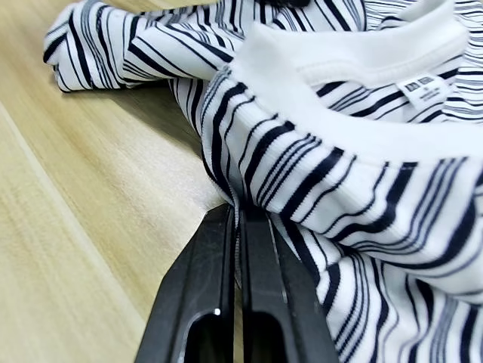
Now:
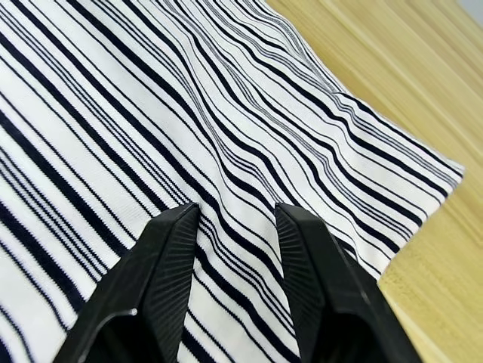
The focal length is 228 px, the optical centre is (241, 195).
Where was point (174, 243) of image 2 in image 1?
on the gripper
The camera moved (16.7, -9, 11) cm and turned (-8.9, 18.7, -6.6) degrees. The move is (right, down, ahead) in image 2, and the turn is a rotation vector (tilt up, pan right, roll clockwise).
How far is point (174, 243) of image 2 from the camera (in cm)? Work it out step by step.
In image 1: it moves with the camera, so can't triangulate
Depth by eye ≈ 7.1 cm
